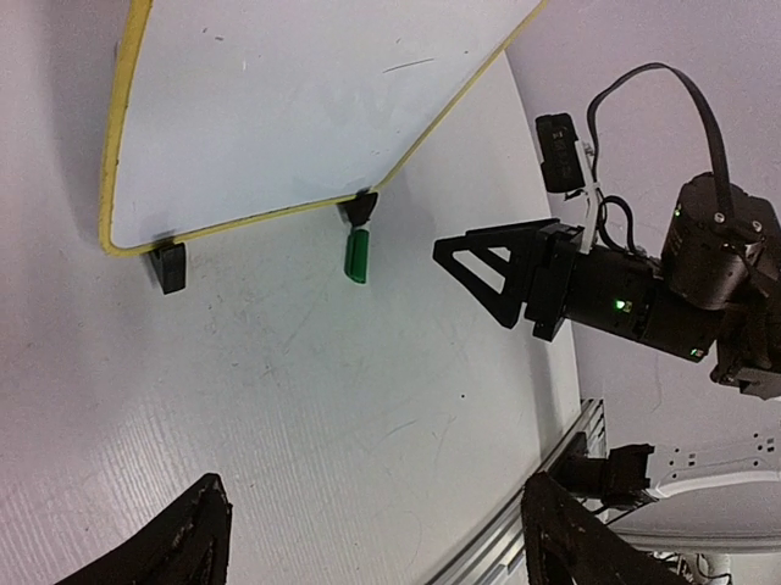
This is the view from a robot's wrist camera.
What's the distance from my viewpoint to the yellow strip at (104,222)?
150 mm

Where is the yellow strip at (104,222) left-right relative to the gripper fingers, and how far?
left 119 mm

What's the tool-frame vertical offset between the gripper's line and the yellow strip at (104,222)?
up 47 mm

